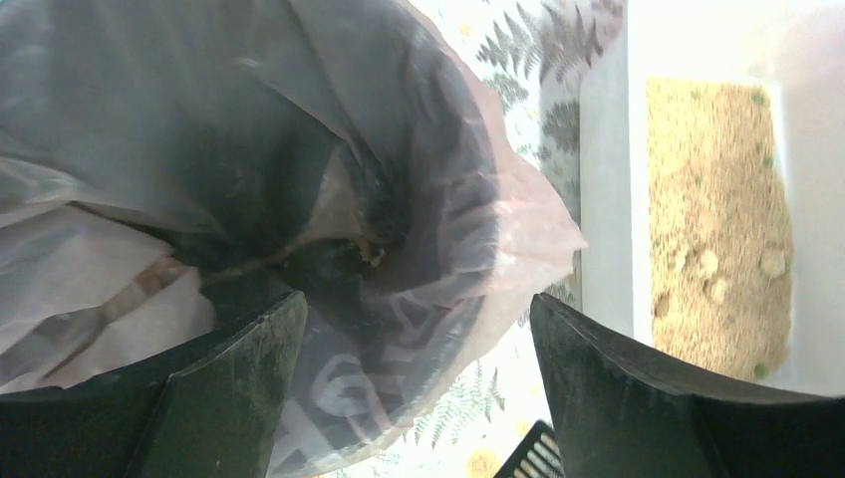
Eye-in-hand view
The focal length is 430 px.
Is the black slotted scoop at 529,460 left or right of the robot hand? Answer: Confirmed: right.
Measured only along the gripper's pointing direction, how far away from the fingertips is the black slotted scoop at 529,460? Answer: 0.033 m forward.
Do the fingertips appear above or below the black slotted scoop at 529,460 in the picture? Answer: In the picture, the fingertips are above the black slotted scoop at 529,460.
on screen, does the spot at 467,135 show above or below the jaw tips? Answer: In the shot, the spot at 467,135 is above the jaw tips.
